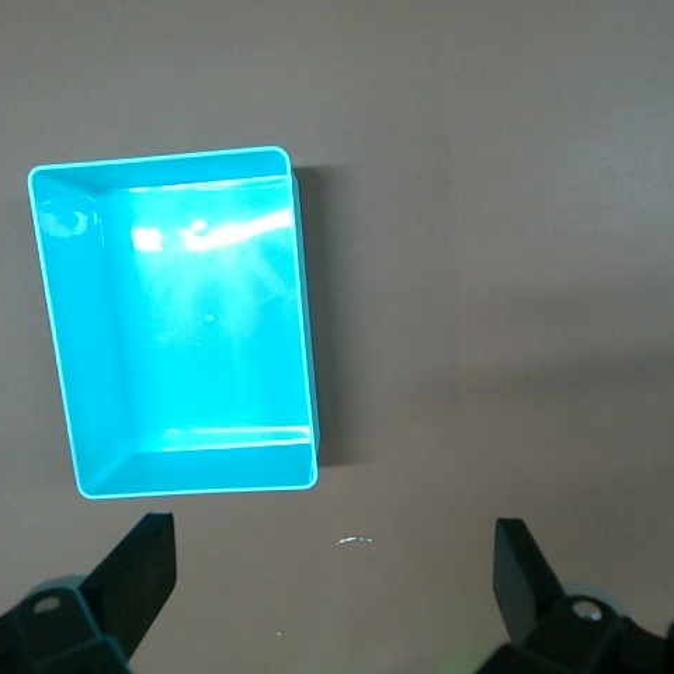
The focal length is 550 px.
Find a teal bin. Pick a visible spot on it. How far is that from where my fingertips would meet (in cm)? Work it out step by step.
Where the fingertips would meet: pixel (335, 548), depth: about 16.4 cm
Teal bin: pixel (173, 267), depth: about 59.4 cm
Ahead = object depth - fingertip depth = 59.4 - 16.4 = 43.0 cm
Right of the fingertips: about -20.4 cm
Down from the fingertips: about -14.5 cm
Total distance = sqrt(ahead^2 + right^2 + down^2) = sqrt(43.0^2 + (-20.4)^2 + (-14.5)^2) = 49.8 cm
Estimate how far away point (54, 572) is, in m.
0.670
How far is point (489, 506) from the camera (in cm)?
64.0
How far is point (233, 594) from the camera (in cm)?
67.0
